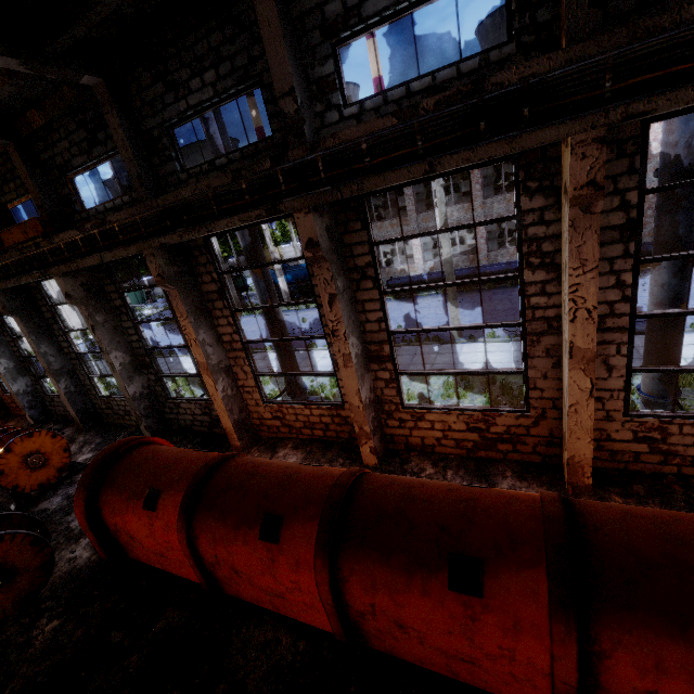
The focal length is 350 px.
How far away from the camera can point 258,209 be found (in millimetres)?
7098

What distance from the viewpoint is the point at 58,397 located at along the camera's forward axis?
54.0ft

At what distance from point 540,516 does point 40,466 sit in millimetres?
14361

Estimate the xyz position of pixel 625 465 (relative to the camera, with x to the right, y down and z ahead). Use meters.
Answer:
(5.75, 2.46, 7.18)

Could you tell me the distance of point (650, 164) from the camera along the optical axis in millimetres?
19125

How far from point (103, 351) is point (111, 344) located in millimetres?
360

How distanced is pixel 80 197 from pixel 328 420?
1004 cm

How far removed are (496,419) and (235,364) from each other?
7.38 m

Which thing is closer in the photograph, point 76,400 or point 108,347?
point 108,347

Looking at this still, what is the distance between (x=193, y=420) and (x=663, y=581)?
12.8m

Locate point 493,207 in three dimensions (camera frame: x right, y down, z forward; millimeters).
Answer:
(9779, -9274, 23094)

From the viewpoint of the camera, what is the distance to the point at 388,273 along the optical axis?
27.9 metres

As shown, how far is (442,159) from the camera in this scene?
5.34 metres

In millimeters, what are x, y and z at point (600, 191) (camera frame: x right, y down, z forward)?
(3457, -2125, 4738)

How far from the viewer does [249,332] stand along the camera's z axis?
26.4 meters

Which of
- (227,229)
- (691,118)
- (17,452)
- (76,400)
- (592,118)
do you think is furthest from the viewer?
(76,400)

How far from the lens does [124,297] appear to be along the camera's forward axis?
11.5m

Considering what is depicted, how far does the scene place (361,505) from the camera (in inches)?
206

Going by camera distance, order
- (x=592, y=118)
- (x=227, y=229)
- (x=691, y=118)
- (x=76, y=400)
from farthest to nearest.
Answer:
(x=76, y=400) → (x=227, y=229) → (x=691, y=118) → (x=592, y=118)

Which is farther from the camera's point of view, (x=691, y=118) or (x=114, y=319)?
(x=114, y=319)

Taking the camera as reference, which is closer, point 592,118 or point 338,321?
point 592,118

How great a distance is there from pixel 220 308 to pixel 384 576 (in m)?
7.82

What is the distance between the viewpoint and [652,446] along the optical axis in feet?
22.3
